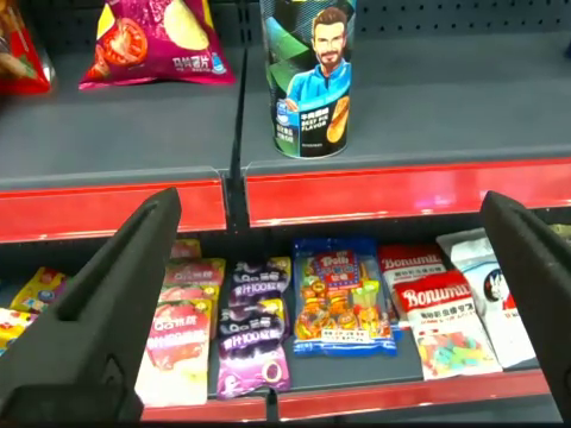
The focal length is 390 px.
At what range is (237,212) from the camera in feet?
1.03

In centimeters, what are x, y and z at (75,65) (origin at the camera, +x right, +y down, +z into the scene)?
(-25.9, -18.3, 49.4)

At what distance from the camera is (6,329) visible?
67.7 cm

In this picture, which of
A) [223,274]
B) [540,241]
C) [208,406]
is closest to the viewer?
[540,241]

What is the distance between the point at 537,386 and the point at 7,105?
820mm

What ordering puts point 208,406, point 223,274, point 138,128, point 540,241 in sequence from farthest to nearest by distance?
point 223,274 > point 208,406 > point 138,128 > point 540,241

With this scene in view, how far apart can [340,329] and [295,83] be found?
446 millimetres

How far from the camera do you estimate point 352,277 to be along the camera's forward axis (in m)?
0.68

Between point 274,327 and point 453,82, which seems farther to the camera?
point 274,327

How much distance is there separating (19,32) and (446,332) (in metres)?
0.70

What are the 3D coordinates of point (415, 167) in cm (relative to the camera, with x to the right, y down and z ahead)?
(10.2, -3.6, 29.7)

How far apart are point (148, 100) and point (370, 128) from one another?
0.23m

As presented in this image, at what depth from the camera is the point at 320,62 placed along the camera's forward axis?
260 mm

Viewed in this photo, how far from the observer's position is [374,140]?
0.32 m

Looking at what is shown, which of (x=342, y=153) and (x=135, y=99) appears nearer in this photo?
(x=342, y=153)

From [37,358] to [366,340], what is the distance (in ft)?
1.92

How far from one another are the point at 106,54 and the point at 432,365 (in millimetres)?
607

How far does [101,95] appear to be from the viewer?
1.416 feet

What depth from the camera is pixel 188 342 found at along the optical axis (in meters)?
0.62

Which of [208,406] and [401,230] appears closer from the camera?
[208,406]

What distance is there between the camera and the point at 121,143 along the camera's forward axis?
0.35m

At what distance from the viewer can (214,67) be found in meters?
0.42

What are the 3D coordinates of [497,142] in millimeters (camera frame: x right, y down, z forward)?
(176, -59, 311)
